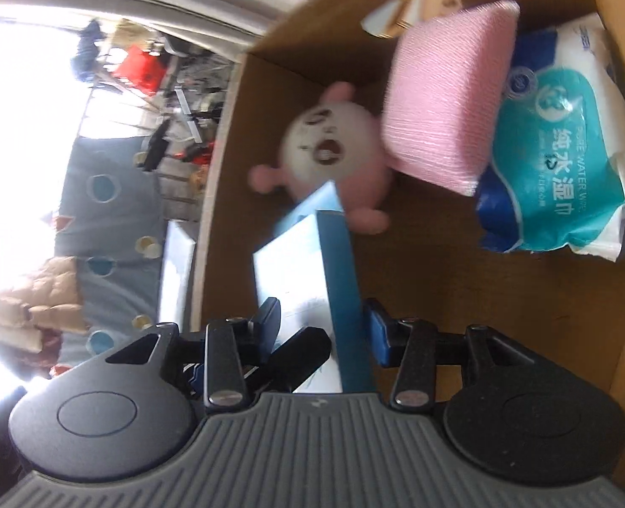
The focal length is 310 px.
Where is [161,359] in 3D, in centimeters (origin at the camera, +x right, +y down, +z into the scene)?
(-3.7, 2.7, 6.9)

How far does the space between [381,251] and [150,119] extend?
2.518 m

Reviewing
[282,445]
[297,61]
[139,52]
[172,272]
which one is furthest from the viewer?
[139,52]

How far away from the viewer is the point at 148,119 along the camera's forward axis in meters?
2.110

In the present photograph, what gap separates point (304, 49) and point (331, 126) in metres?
0.102

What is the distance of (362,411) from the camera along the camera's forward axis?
58 millimetres

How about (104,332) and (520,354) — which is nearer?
(520,354)

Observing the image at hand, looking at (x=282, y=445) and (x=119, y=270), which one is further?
(x=119, y=270)

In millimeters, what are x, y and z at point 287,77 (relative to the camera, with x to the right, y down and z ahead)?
(-24, -164, 263)

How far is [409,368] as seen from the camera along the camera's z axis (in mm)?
71

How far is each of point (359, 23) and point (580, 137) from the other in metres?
0.185

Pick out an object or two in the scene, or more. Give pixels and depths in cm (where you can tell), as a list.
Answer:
- wet wipes pack (560, 152)
- cardboard box (463, 270): 19.0 cm

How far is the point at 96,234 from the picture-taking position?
6.130ft

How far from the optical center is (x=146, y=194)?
6.839 feet

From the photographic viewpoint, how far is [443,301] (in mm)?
199

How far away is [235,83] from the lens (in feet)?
0.790

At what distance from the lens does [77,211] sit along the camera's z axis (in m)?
1.775

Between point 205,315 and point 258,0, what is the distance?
4.835 feet
